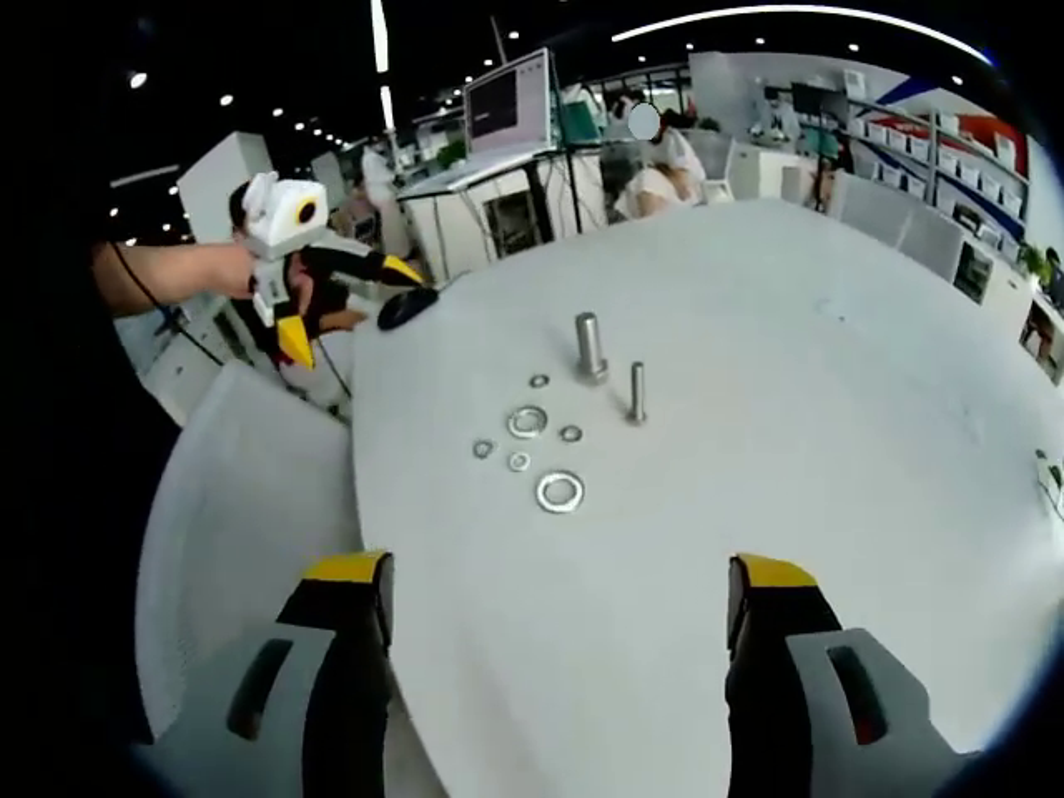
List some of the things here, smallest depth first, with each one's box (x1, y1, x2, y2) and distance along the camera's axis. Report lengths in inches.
silver metal bolt: [628, 361, 647, 424]; 9.8 in
silver metal washer: [507, 406, 547, 439]; 12.3 in
silver metal bolt: [575, 313, 608, 384]; 12.3 in
black computer mouse: [377, 288, 439, 331]; 19.3 in
white desk: [728, 143, 816, 200]; 80.6 in

